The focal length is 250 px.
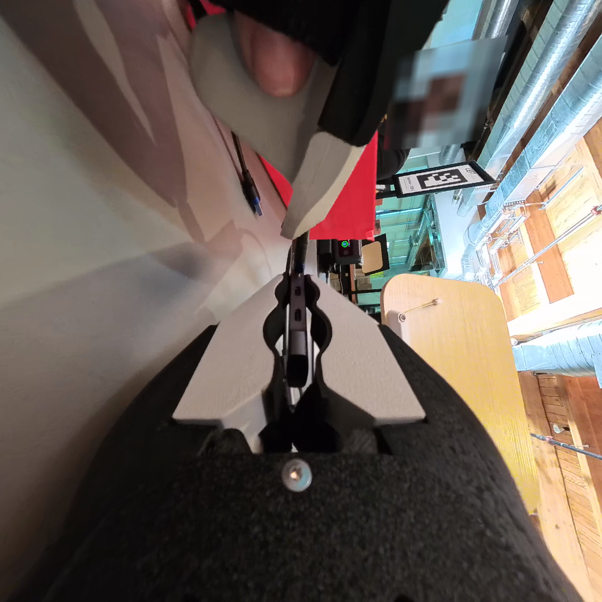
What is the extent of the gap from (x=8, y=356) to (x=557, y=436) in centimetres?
552.3

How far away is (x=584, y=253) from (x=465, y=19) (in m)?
4.055

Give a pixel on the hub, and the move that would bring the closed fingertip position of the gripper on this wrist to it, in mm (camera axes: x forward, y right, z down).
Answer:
[298, 319], offset (-41, 0, 23)

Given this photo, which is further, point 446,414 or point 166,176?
point 166,176

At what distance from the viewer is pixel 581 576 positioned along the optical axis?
346.1cm

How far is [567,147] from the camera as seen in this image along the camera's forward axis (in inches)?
109.40

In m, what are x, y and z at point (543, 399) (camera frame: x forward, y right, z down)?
(4.091, 3.928, 1.597)

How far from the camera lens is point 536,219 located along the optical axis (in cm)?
379.3

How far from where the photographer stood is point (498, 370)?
1.306 ft

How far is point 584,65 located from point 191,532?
13.428 ft

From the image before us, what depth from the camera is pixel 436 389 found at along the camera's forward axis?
71mm

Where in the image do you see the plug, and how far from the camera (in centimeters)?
[300, 252], 13.2 centimeters

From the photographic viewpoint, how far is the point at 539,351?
9.278ft

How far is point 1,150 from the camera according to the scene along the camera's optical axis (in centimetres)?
6.3

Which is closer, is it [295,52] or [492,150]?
[295,52]

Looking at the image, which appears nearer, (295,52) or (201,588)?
(201,588)

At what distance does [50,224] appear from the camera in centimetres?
7.2

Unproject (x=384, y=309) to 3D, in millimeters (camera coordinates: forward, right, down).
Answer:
(370, 122, 13)

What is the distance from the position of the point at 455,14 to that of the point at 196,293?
6.365 metres
